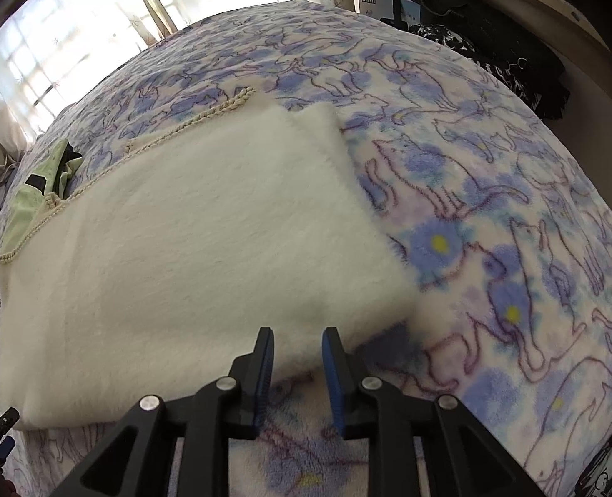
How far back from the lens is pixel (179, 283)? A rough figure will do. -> 156 millimetres
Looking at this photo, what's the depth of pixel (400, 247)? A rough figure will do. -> 172 millimetres
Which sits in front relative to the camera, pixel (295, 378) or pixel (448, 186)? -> pixel (295, 378)
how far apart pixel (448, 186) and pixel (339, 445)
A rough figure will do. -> 208 millimetres
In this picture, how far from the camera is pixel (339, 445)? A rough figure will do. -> 117 millimetres
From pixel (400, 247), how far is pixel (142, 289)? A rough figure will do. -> 187 millimetres
